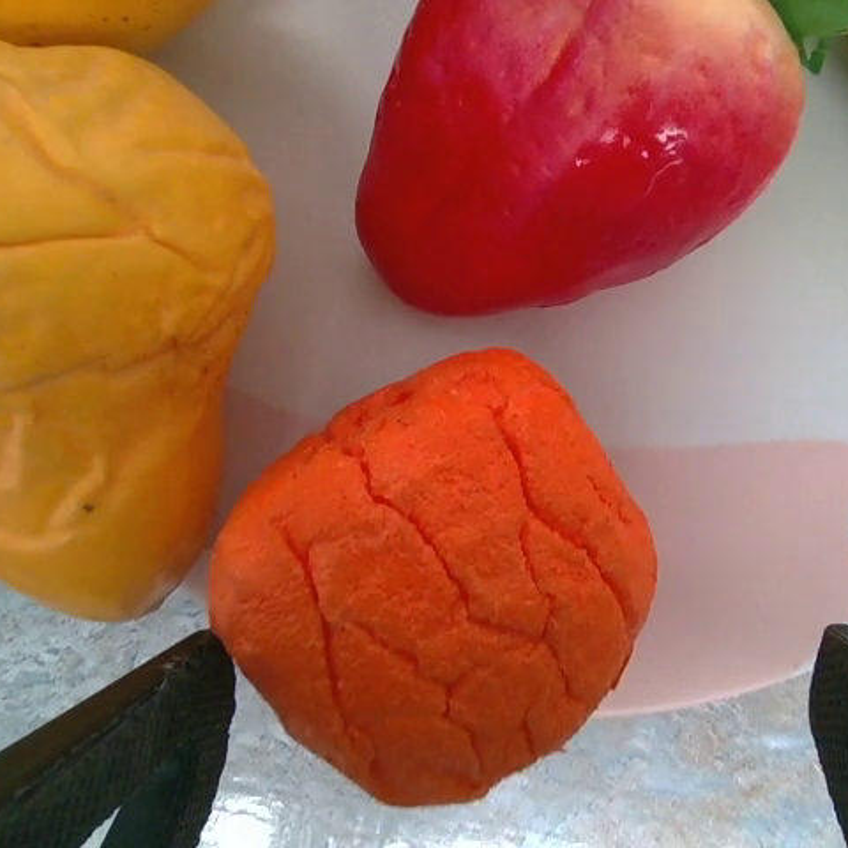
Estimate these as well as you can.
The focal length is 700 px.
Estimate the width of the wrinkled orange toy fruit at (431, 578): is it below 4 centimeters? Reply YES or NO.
NO
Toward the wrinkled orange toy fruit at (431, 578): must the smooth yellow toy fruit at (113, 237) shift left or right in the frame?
right
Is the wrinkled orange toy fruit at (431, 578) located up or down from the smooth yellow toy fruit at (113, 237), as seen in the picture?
down
